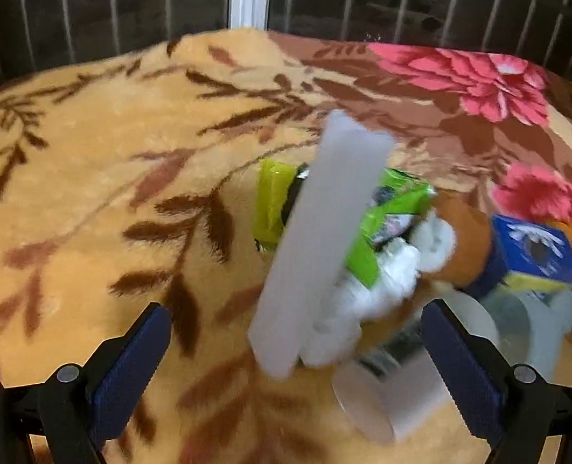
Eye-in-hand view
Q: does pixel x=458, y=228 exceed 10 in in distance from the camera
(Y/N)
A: N.
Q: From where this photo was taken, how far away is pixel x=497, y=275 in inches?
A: 6.2
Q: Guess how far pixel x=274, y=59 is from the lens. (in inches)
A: 15.4
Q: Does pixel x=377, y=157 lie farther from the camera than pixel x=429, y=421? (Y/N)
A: N.
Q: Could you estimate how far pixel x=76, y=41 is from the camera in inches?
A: 18.7
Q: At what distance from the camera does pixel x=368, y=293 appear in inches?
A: 6.3
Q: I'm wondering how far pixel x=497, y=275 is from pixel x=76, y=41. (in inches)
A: 28.9
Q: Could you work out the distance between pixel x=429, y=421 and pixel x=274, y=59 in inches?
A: 16.5
